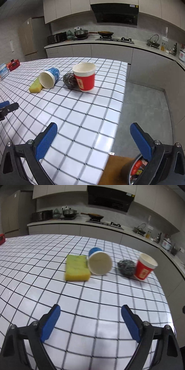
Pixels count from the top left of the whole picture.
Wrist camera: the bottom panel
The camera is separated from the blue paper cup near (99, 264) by 227mm.
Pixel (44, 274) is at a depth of 215mm.
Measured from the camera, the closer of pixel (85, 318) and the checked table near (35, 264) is pixel (85, 318).
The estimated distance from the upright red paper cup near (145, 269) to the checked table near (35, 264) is 345mm.
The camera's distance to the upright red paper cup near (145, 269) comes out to 230mm.
